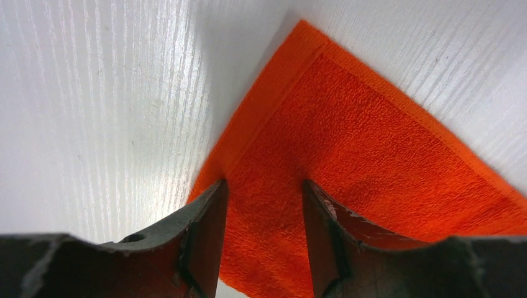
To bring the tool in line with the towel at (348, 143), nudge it right.
